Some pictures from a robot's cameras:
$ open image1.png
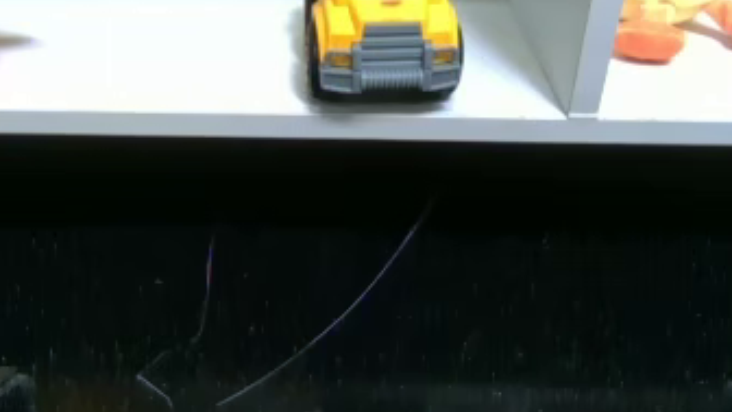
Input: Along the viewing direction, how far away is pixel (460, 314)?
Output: 33.4 cm
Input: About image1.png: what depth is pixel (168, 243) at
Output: 37.1 cm
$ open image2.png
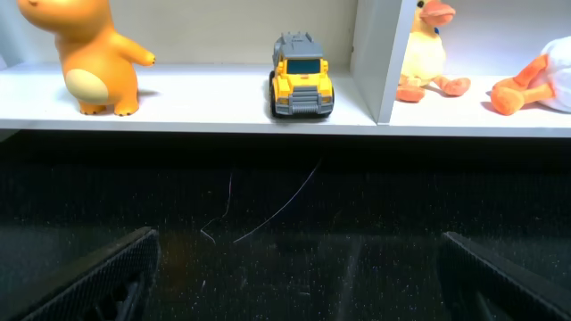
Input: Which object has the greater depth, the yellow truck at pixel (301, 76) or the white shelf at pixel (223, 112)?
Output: The white shelf
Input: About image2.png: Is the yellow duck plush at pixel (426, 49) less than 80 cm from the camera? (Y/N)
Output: Y
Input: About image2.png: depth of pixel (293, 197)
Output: 34.3 cm
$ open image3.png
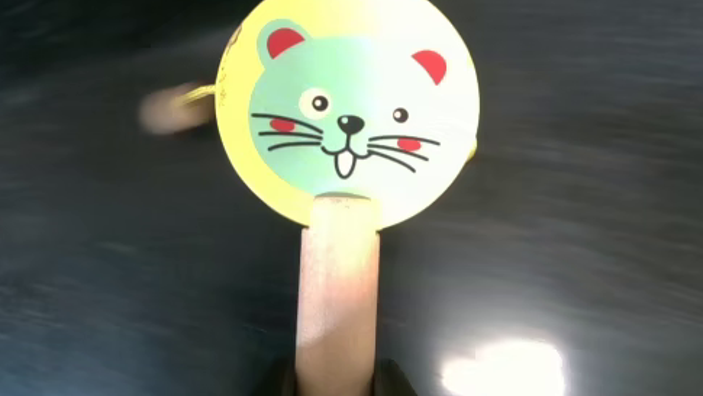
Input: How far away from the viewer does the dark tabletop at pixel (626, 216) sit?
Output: 13.3 cm
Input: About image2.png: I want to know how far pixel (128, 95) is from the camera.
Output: 30.2 cm
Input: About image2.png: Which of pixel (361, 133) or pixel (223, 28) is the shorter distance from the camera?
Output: Pixel (361, 133)
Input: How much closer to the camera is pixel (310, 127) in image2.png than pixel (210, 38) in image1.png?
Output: 6.0 cm
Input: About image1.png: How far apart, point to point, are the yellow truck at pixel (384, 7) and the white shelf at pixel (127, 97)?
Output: 11.9 cm
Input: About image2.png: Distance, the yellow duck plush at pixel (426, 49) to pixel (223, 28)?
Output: 27.7 cm
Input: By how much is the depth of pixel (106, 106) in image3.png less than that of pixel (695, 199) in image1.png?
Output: 28.3 cm
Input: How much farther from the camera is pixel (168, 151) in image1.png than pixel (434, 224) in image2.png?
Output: 14.2 cm
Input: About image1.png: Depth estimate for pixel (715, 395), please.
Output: 29.9 cm
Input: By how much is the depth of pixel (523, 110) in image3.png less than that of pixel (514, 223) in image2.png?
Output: 17.2 cm
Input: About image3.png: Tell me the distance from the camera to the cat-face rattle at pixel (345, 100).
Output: 9.0 cm
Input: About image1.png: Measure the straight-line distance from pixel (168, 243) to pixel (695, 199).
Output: 30.4 cm
